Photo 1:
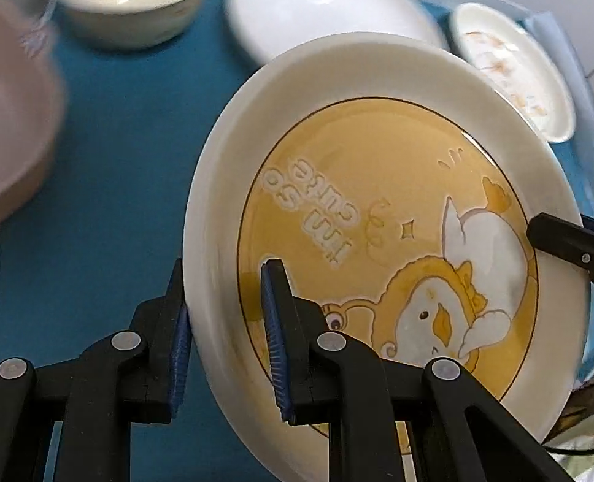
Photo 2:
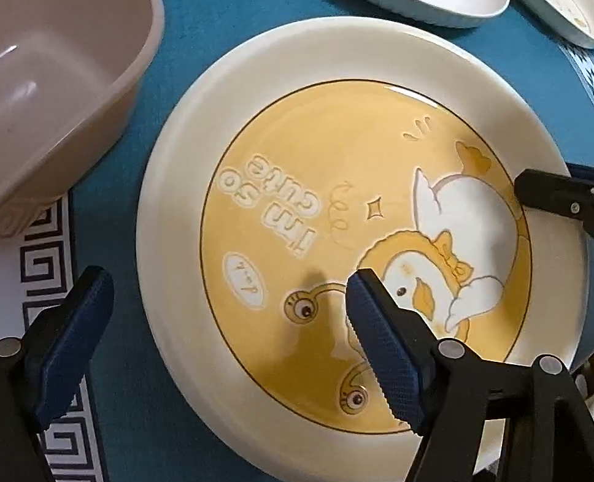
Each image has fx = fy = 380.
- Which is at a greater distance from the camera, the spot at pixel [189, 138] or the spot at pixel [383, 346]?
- The spot at pixel [189, 138]
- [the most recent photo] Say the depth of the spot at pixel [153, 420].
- 13.2 cm
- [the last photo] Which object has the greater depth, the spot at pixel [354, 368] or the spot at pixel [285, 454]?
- The spot at pixel [354, 368]
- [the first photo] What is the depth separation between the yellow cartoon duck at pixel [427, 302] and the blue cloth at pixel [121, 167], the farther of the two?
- 5.4 cm
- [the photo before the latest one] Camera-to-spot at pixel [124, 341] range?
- 7.6 cm
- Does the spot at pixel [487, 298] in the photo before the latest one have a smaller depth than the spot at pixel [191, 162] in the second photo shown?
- No
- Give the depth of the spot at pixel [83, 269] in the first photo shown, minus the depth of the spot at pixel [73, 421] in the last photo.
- 7.2 cm
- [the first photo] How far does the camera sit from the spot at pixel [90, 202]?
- 20.5 cm
